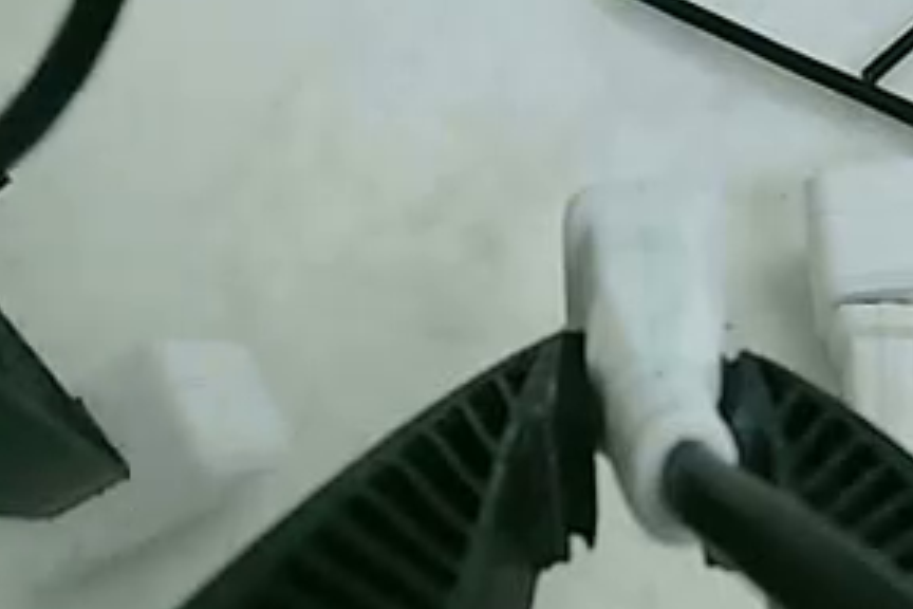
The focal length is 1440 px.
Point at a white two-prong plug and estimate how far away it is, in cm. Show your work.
Location: (632, 306)
Edge pixels: (588, 364), (721, 357)
Size in the image = √((721 − 588)² + (364 − 357)²) = 133 px
Actual size ≈ 1.3 cm
Distance = focal length × actual size / size in the image = 1440 × 1.3 / 133 = 14.1 cm
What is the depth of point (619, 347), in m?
0.132
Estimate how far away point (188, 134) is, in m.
0.268
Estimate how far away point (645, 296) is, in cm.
13.7
